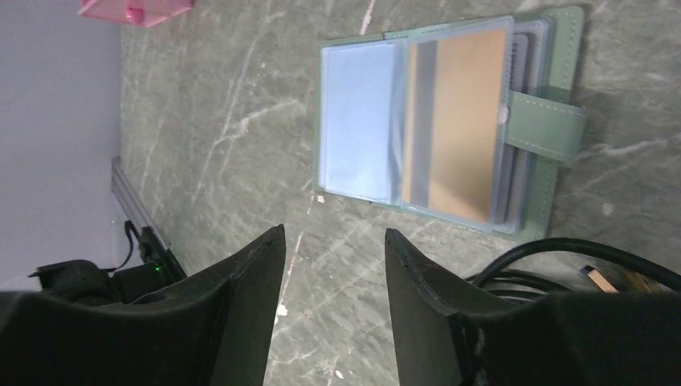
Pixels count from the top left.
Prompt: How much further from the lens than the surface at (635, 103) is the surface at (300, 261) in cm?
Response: 16.2 centimetres.

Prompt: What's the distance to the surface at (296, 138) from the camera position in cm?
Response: 27.9 centimetres.

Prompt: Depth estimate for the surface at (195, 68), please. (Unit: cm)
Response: 38.6 centimetres.

